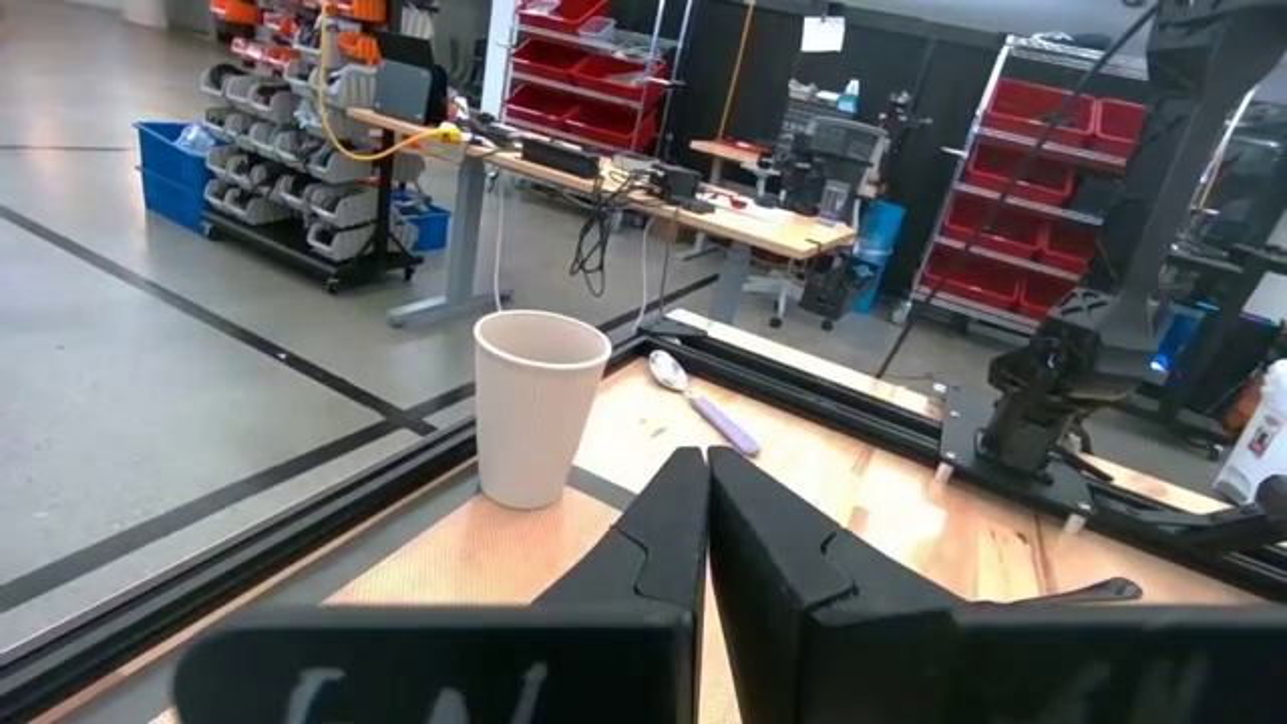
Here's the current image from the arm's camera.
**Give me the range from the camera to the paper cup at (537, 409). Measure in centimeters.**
37.8 centimeters.

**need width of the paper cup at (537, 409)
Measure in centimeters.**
6.7 centimeters.

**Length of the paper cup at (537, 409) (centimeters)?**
12.3 centimeters.

